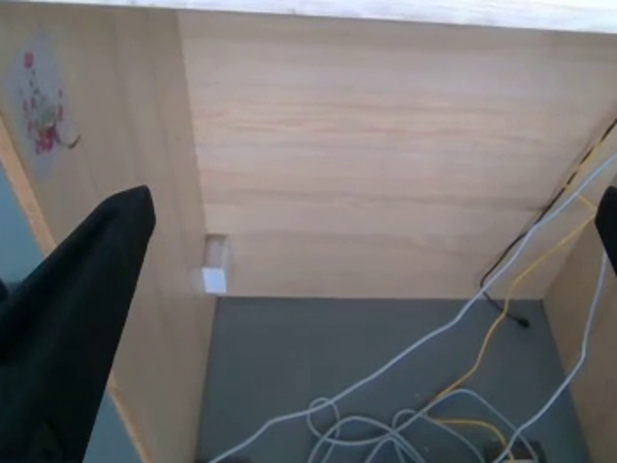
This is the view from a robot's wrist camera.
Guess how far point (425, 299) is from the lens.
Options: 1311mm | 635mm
1311mm
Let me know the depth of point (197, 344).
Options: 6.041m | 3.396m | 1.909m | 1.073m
1.073m
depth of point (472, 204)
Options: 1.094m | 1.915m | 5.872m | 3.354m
1.094m
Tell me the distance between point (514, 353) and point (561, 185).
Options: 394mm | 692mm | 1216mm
394mm
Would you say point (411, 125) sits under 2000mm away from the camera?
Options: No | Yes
Yes
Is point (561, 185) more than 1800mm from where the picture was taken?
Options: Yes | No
No
